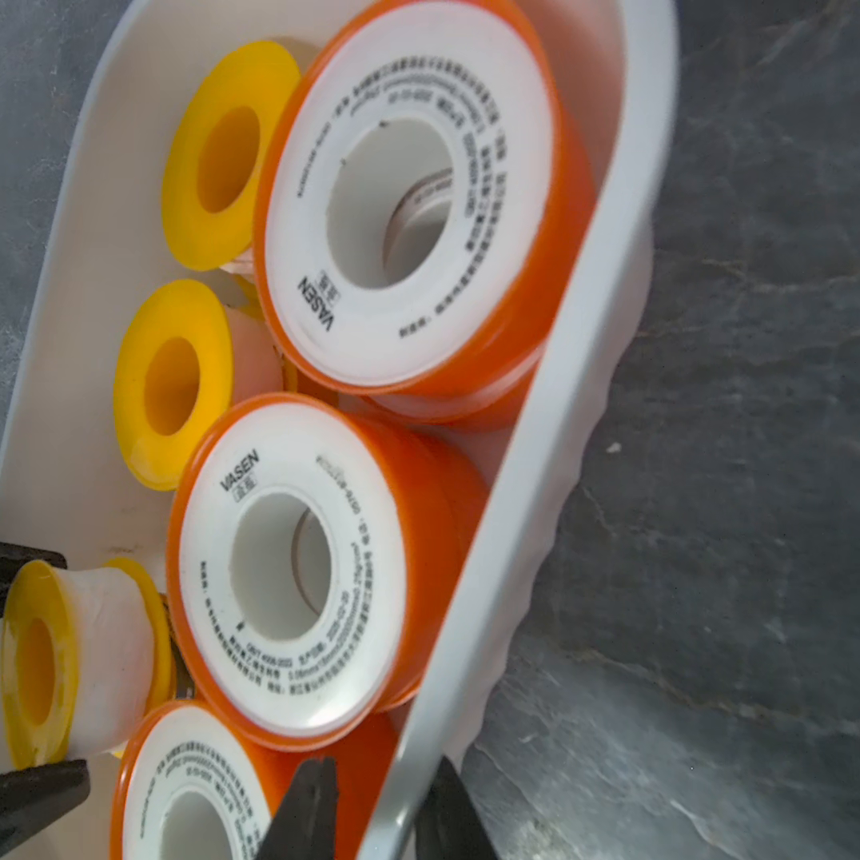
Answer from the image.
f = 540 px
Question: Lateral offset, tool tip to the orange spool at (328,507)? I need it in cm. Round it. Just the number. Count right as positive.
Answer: -1

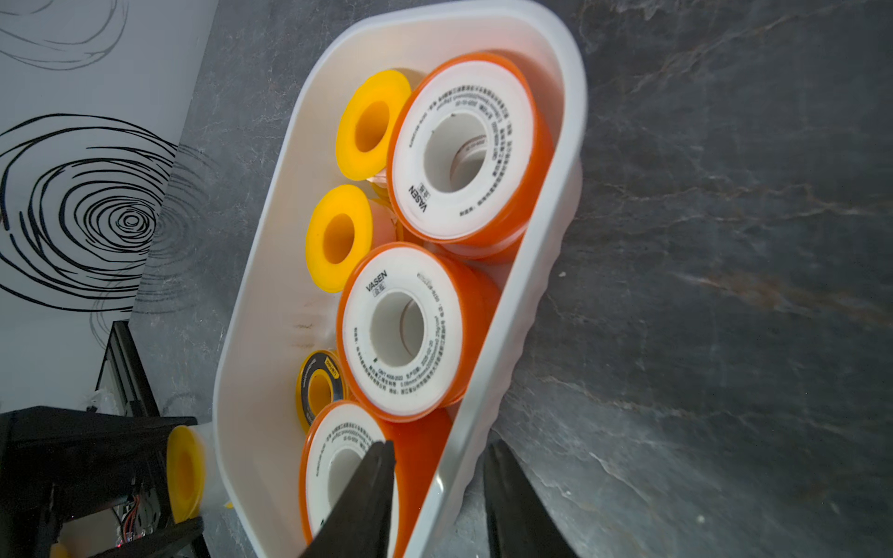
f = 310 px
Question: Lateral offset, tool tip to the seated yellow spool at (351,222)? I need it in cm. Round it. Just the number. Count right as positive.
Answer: -5

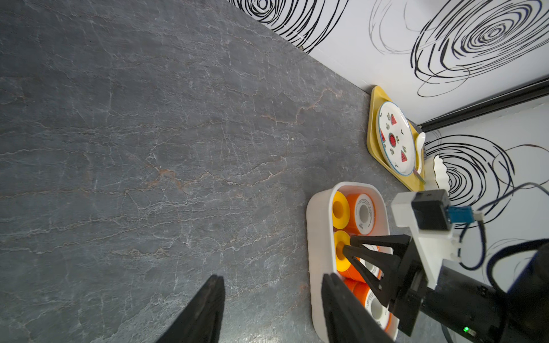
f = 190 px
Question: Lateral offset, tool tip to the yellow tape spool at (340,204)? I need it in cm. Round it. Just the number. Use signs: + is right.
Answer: 12

